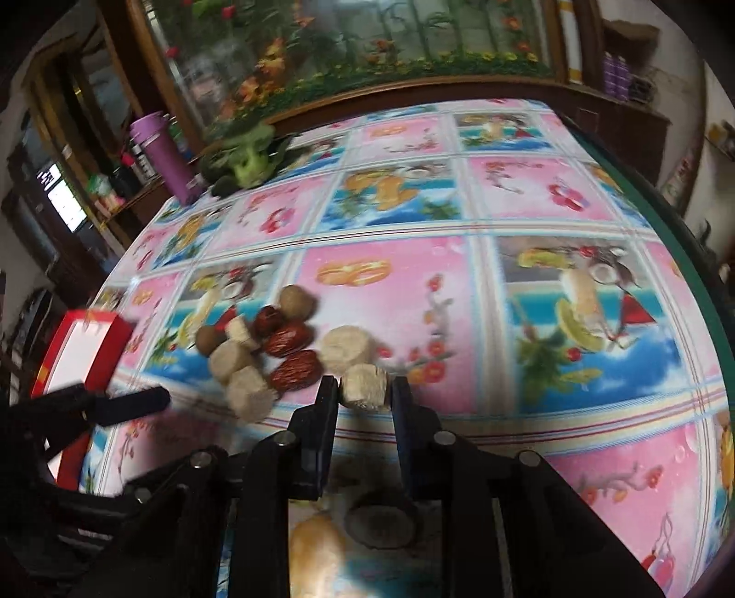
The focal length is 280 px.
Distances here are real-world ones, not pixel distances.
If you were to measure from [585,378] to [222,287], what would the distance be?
0.266m

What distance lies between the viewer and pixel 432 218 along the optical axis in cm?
20.6

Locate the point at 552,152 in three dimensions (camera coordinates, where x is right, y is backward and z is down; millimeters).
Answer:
(220, -239, -185)

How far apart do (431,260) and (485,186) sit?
0.108 m

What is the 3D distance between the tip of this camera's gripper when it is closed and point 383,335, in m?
0.035

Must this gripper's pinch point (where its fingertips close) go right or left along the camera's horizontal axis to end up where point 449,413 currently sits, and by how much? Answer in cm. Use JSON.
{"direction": "right", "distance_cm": 3.7}

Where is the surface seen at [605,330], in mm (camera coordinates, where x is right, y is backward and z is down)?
(133, -114, 11)

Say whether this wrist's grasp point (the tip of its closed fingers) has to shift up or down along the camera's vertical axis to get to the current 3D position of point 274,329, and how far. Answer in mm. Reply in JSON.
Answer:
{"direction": "up", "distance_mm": 26}

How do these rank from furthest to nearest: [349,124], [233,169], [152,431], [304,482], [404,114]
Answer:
[349,124] → [404,114] → [233,169] → [152,431] → [304,482]

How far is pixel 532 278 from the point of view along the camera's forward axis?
14.9 cm

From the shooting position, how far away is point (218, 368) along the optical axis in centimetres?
13.7

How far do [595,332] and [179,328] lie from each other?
0.302 metres

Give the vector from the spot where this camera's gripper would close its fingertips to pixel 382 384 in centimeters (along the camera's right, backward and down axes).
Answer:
(0.7, 1.2, -0.5)

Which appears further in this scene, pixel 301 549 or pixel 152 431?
pixel 152 431

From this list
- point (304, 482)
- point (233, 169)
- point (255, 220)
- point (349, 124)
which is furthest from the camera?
point (349, 124)

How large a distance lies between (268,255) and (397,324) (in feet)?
0.451

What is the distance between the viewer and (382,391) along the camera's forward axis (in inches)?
4.54

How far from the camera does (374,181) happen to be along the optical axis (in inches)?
10.51

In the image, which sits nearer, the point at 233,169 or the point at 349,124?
the point at 233,169

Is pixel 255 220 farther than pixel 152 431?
Yes

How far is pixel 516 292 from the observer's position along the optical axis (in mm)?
147

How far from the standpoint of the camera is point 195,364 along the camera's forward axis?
0.177 m

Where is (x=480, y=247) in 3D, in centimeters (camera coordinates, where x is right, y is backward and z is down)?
(7.8, -17.5, -4.2)

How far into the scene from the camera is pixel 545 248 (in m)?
0.160

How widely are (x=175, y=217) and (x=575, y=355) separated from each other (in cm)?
58.8

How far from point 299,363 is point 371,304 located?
0.185 feet

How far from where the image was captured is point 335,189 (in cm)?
27.6
